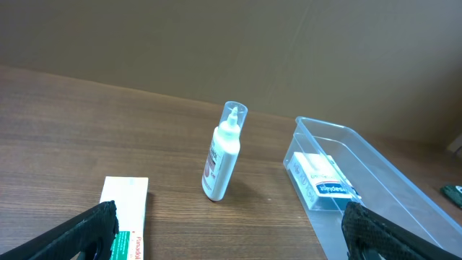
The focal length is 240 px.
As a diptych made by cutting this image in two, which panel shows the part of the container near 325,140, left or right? Right
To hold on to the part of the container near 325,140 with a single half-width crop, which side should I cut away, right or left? Left
